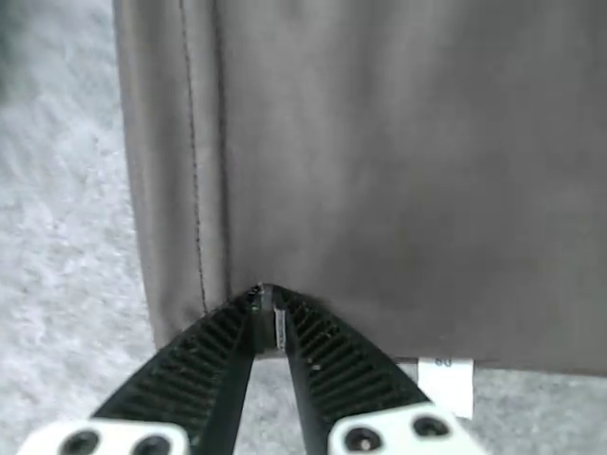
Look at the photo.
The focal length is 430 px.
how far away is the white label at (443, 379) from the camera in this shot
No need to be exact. ~13 centimeters
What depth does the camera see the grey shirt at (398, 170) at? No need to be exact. ~11 centimeters
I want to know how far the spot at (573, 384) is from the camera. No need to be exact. ~13 centimeters
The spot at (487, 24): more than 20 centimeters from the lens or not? no
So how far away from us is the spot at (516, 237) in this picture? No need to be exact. ~11 centimeters
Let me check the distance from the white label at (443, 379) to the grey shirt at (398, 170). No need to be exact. ~7 centimeters
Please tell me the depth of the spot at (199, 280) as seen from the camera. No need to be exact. ~12 centimeters
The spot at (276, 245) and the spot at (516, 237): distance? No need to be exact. ~6 centimeters
